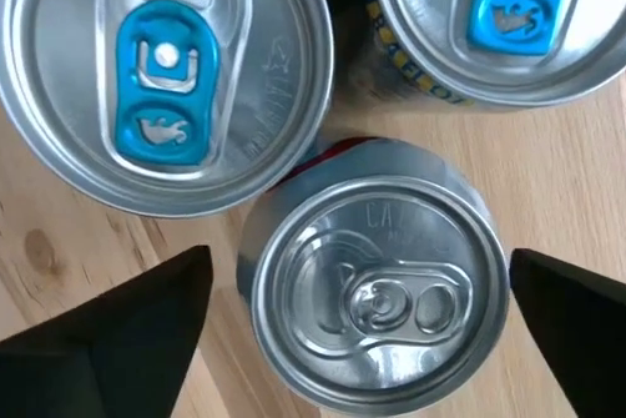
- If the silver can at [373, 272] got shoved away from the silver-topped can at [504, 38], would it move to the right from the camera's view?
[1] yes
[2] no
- 2
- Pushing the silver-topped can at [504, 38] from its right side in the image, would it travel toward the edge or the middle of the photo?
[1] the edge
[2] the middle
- 2
